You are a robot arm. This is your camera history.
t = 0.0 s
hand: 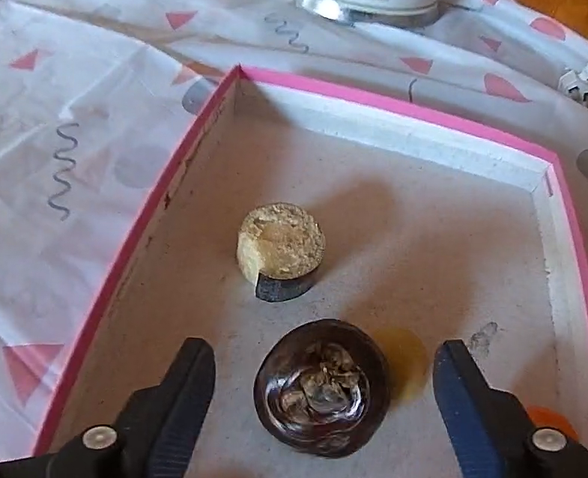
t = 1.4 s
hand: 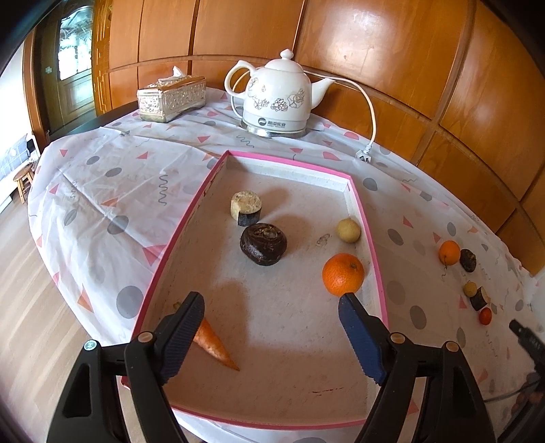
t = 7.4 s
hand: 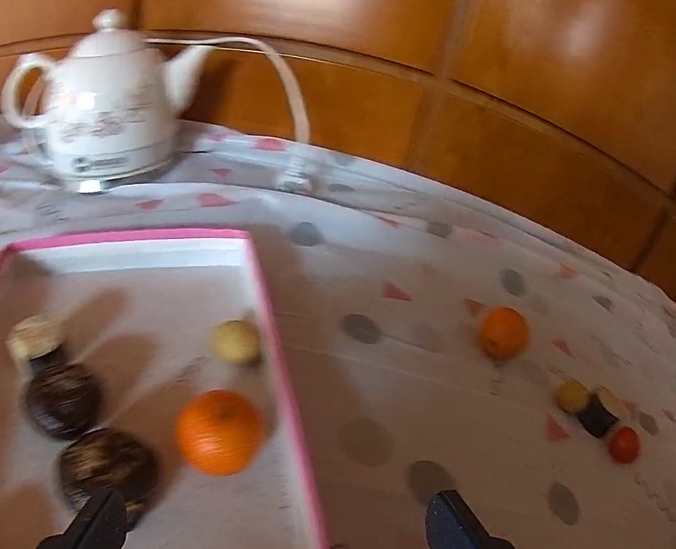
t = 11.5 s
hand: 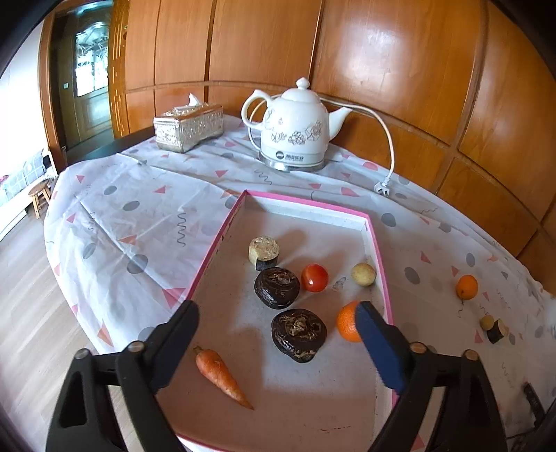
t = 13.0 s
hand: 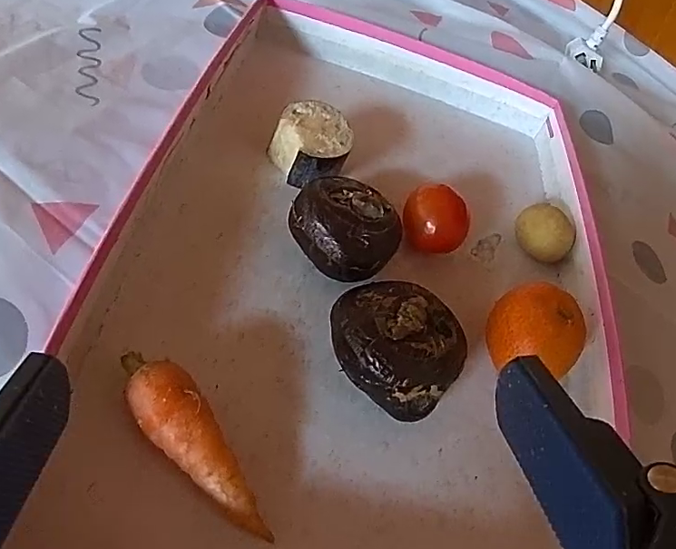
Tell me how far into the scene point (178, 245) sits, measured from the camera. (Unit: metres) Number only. 0.197
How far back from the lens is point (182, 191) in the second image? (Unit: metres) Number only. 0.249
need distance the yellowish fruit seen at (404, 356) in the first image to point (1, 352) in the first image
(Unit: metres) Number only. 0.158
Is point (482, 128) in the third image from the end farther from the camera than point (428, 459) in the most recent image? yes
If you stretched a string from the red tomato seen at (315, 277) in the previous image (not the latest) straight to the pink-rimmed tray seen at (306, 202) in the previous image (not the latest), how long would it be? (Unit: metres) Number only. 0.125
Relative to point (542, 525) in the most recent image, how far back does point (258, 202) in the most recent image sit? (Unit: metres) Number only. 0.045
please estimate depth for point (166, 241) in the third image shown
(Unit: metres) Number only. 0.290
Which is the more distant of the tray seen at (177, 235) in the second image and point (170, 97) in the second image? point (170, 97) in the second image
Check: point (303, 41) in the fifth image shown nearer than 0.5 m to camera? yes
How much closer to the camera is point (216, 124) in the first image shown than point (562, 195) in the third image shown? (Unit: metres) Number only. 0.301
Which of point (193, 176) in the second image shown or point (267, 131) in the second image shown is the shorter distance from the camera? point (193, 176) in the second image shown
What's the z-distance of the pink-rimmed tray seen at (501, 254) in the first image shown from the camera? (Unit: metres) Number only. 0.208
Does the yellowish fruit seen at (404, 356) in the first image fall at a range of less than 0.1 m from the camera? no
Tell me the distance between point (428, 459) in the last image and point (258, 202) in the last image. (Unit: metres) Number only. 0.118
